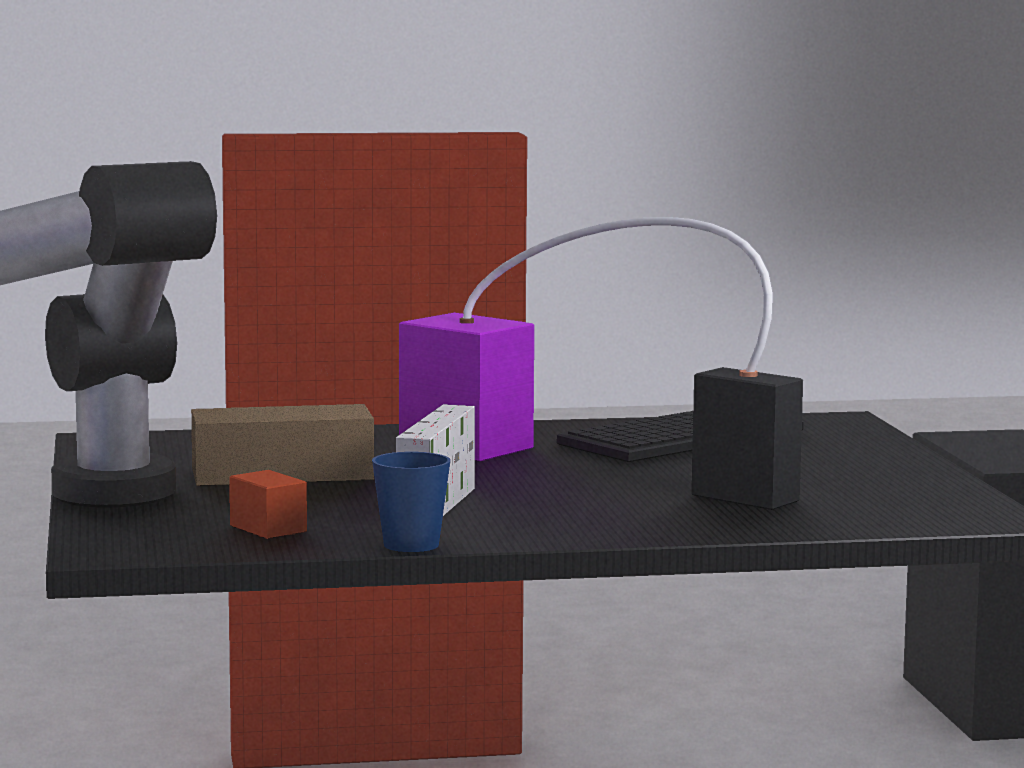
**Could you estimate how far the cup @ column 411, row 498 is from the camera? I need it in cm. A rough figure will do.**
238cm

**Let me know the depth of the box @ column 283, row 442. I need it in cm. A rough figure will do.**
269cm

**Along the viewing direction, how far away is the block @ column 268, row 504? I need it in cm. A rough figure will do.**
244cm

**Is the separation between pixel column 37, row 236 and the camera under 110cm? Answer yes or no.**
No

